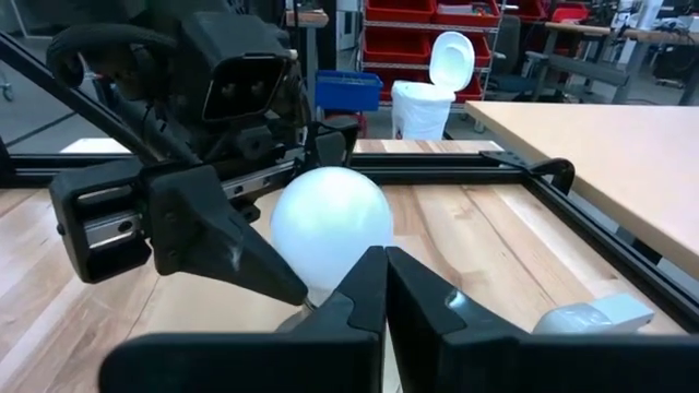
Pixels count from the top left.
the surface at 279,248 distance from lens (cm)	17.1
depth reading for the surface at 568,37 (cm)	326.2
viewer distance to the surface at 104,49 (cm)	18.6
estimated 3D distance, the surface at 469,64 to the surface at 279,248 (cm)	212.5
